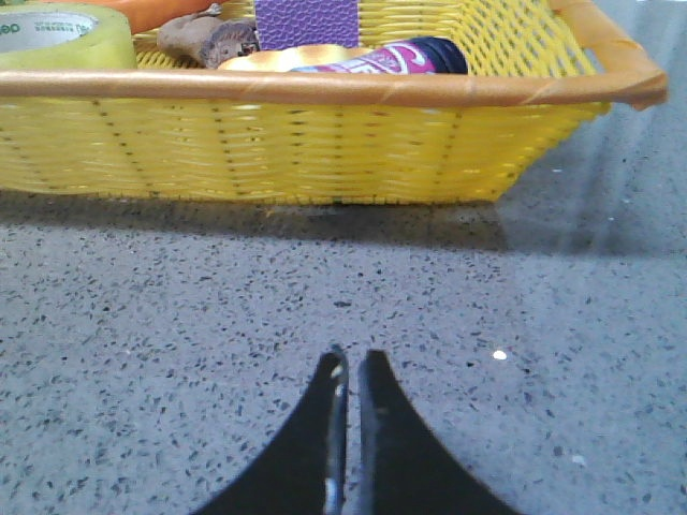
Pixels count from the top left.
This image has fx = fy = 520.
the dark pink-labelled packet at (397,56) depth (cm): 23
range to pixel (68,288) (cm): 20
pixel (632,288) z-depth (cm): 20
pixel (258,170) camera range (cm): 21
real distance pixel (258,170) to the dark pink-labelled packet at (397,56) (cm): 8
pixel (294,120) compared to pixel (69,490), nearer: pixel (69,490)
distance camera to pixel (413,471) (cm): 7
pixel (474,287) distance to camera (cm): 20
